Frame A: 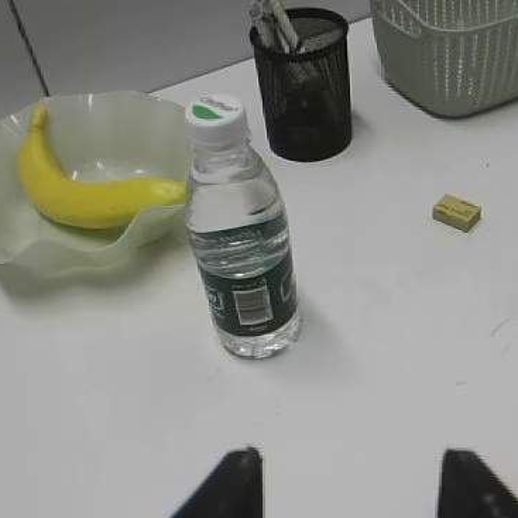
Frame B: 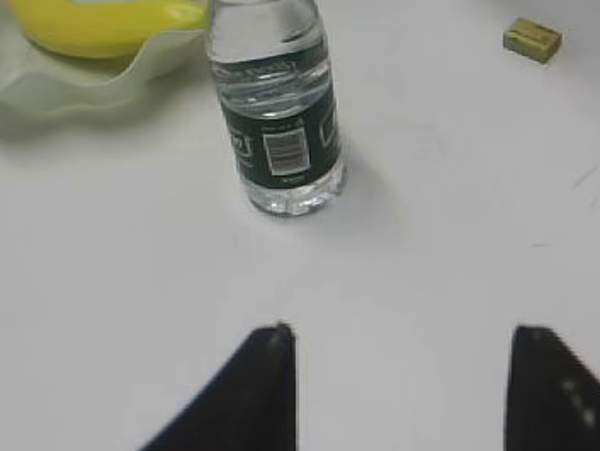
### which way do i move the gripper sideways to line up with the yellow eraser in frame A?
right

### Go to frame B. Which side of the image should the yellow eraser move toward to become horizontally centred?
left

